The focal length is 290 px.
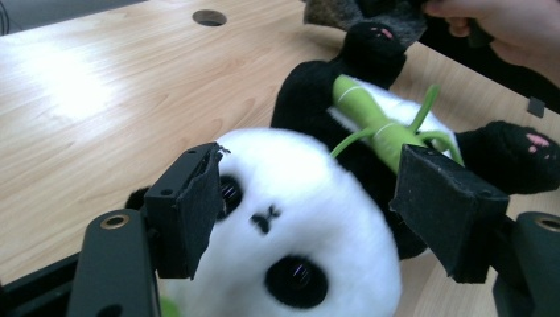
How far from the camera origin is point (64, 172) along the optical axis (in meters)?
0.228

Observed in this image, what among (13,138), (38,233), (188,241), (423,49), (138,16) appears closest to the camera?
(188,241)

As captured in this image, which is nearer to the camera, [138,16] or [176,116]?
[176,116]

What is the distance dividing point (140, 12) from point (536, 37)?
0.467m

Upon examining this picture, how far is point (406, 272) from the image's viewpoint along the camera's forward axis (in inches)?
8.88

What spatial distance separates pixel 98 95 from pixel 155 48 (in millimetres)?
100

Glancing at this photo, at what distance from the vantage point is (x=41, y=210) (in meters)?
0.207

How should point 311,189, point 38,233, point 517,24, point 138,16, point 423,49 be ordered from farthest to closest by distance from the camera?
point 423,49 > point 138,16 > point 517,24 > point 38,233 > point 311,189

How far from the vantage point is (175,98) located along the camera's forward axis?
0.301 m

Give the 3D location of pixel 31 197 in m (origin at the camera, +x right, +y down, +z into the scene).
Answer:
(-0.185, 0.029, 0.212)

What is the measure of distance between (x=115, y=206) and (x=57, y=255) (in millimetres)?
46

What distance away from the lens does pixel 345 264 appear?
0.140 m

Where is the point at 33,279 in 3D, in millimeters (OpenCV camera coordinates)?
(-52, 25, 60)

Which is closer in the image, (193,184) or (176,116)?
(193,184)

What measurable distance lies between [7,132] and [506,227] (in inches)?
13.25

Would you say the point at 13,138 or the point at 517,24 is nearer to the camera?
the point at 13,138

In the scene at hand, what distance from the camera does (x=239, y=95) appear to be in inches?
12.62

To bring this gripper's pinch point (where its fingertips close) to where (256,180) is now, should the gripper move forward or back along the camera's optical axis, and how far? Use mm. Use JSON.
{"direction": "forward", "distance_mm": 34}

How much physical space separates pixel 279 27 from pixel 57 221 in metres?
0.371

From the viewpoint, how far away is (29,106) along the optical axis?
0.263 meters

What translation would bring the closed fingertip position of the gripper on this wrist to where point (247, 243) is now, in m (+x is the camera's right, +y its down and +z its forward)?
(-0.026, 0.039, 0.027)

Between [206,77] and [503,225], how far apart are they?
31.8 cm

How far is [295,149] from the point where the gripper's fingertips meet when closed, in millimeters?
43

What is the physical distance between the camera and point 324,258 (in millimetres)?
141

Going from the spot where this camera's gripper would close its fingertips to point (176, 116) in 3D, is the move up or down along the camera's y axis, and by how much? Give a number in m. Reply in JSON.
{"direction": "up", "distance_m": 0.044}

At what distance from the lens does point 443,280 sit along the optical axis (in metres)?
0.227

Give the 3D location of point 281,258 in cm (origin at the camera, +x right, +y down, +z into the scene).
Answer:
(0.1, 4.8, 13.9)
